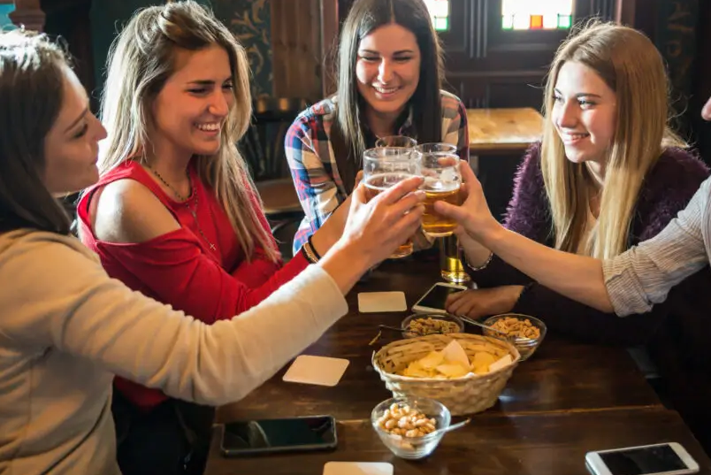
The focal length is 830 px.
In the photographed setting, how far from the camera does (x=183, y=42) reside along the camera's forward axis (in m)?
1.79

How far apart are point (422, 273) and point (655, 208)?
56 centimetres

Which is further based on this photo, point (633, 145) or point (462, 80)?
point (462, 80)

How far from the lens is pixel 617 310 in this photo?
66.5 inches

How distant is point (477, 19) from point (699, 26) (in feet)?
4.29

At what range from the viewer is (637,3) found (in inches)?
184

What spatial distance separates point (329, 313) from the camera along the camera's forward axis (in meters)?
1.31

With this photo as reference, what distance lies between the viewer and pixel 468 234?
1.82 meters

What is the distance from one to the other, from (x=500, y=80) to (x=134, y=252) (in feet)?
12.2

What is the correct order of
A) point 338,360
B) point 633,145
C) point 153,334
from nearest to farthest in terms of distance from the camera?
point 153,334 → point 338,360 → point 633,145

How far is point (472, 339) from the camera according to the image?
4.91ft

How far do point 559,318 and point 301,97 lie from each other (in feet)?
10.4

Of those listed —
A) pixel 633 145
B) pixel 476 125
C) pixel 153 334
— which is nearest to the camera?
pixel 153 334

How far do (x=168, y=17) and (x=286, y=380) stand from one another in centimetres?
84

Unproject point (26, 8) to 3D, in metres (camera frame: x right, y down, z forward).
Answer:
(-1.45, -1.01, 3.70)

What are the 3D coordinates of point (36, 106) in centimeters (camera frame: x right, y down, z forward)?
(-48, -20, 127)

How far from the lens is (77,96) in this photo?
4.41 ft

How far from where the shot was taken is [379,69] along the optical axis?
2340 millimetres

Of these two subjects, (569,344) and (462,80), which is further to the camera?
(462,80)

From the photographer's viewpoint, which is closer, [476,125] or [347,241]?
[347,241]

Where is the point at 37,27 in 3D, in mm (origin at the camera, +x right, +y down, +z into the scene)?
(-1423, -940, 3769)

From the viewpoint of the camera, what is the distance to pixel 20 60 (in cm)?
127

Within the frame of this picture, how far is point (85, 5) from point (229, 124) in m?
2.99
